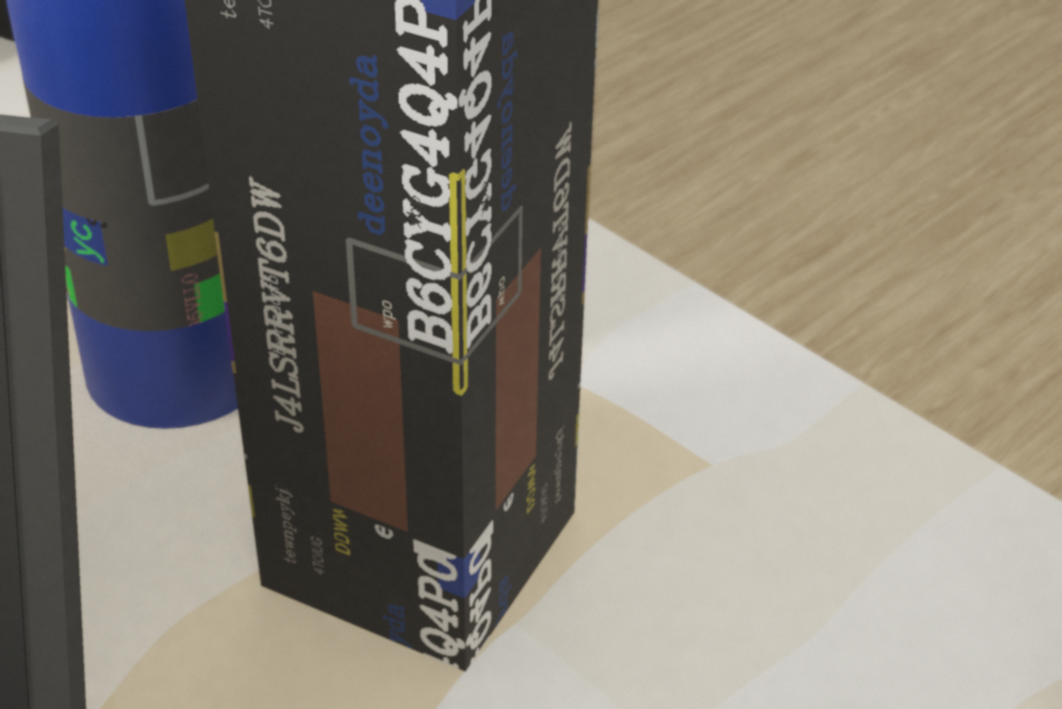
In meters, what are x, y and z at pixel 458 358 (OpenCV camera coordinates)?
(-0.017, 0.001, 0.391)

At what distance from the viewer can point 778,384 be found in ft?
1.826

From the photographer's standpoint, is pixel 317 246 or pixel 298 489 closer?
pixel 317 246

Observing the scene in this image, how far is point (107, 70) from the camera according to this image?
0.452m

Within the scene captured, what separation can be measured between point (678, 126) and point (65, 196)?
1742 mm

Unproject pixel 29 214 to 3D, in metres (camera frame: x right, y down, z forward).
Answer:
(-0.091, -0.025, 0.311)

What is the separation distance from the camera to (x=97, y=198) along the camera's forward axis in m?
0.480

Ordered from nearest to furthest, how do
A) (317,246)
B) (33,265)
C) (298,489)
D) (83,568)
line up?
(33,265) → (317,246) → (298,489) → (83,568)

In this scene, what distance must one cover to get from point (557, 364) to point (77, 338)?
16.9cm

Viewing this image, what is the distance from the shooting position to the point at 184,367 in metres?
0.521

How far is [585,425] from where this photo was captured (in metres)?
0.540

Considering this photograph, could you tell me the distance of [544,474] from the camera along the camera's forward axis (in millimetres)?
473

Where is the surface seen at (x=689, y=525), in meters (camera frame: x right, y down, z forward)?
(0.047, 0.051, 0.508)

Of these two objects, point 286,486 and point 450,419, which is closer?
point 450,419

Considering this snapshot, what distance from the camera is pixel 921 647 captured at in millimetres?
474

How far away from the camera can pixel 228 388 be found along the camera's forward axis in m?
0.536

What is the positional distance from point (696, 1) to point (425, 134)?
213.7 centimetres

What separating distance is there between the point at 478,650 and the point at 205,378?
0.128 metres

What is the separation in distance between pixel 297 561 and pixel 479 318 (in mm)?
114

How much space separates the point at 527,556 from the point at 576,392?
49 mm

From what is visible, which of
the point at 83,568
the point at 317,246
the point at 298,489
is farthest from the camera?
the point at 83,568

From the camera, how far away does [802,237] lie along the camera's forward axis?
78.92 inches
